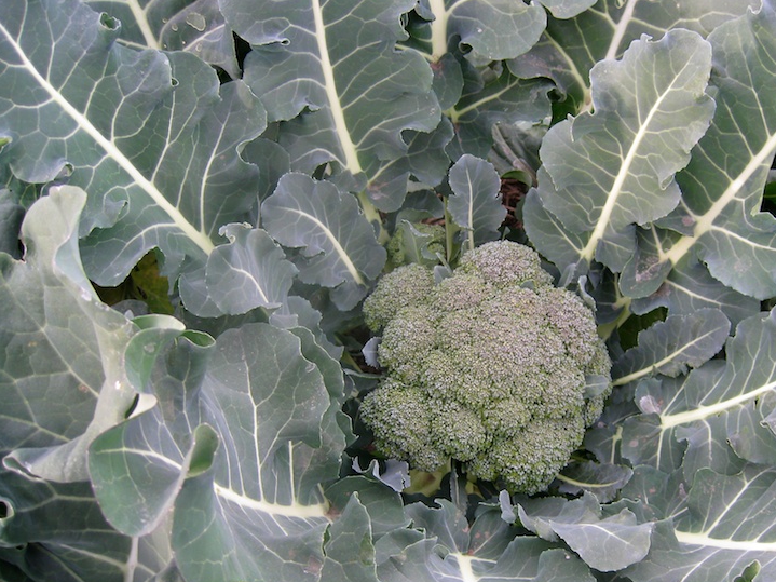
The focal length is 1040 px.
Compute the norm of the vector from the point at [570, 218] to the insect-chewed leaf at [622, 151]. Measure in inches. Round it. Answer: About 2 inches.
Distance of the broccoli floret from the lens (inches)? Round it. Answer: About 25 inches.
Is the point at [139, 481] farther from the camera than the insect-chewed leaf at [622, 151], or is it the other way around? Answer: The insect-chewed leaf at [622, 151].
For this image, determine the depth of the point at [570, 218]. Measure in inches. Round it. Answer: About 26 inches.
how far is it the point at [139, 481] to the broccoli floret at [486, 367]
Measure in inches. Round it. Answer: About 10 inches.
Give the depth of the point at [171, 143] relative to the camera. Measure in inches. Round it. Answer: About 23 inches.
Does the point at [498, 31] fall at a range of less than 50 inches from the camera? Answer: Yes.
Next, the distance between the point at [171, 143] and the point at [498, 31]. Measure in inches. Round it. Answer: About 8 inches.
